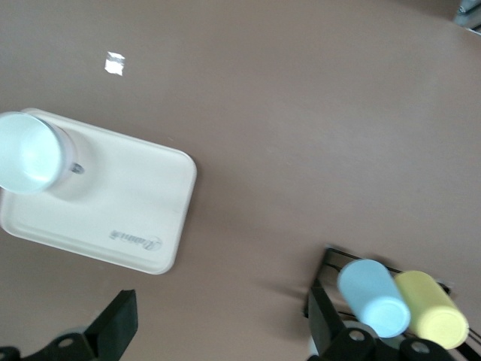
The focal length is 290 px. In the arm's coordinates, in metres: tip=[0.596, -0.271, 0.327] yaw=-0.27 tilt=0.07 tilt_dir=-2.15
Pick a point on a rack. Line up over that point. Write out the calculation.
Rack: at (324, 301)
Going straight down, the gripper lands at: (240, 190)
Gap right in the picture ≈ 0.048 m
Gap up in the picture ≈ 0.012 m, after correcting for the viewing angle (in raw pixels, the point is below the landing spot)
Picture right, in the arm's axes = (cos(yaw), sin(yaw)) = (cos(-0.27), sin(-0.27)) = (0.964, -0.267)
Picture up, in the arm's axes = (-sin(yaw), cos(yaw)) = (0.267, 0.964)
Move = gap right × picture right + gap up × picture up = 0.048 × (0.964, -0.267) + 0.012 × (0.267, 0.964) = (0.049, -0.001) m
New position = tip + move = (0.596, -0.271) + (0.049, -0.001) = (0.645, -0.272) m
Length of the move = √(0.049² + (-0.001)²) = 0.049 m
Already lined up (within 0.02 m)? 0.049 ≥ 0.02, so no
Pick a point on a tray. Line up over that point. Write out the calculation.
Tray: at (128, 210)
Going straight down, the gripper lands at: (240, 190)
Gap right in the picture ≈ -0.193 m
Gap up in the picture ≈ -0.031 m
Picture right, in the arm's axes = (cos(yaw), sin(yaw)) = (cos(-0.27), sin(-0.27)) = (0.964, -0.267)
Picture up, in the arm's axes = (-sin(yaw), cos(yaw)) = (0.267, 0.964)
Move = gap right × picture right + gap up × picture up = -0.193 × (0.964, -0.267) + (-0.031) × (0.267, 0.964) = (-0.194, 0.022) m
New position = tip + move = (0.596, -0.271) + (-0.194, 0.022) = (0.402, -0.249) m
Length of the move = √((-0.194)² + 0.022²) = 0.195 m
Already lined up (within 0.02 m)? 0.195 ≥ 0.02, so no
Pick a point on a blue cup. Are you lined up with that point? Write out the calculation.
Blue cup: at (373, 297)
Going straight down, the gripper lands at: (240, 190)
Gap right in the picture ≈ 0.168 m
Gap up in the picture ≈ -0.112 m
Picture right, in the arm's axes = (cos(yaw), sin(yaw)) = (cos(-0.27), sin(-0.27)) = (0.964, -0.267)
Picture up, in the arm's axes = (-sin(yaw), cos(yaw)) = (0.267, 0.964)
Move = gap right × picture right + gap up × picture up = 0.168 × (0.964, -0.267) + (-0.112) × (0.267, 0.964) = (0.132, -0.153) m
New position = tip + move = (0.596, -0.271) + (0.132, -0.153) = (0.728, -0.424) m
Length of the move = √(0.132² + (-0.153)²) = 0.202 m
Lined up (within 0.02 m)? 0.202 ≥ 0.02, so no
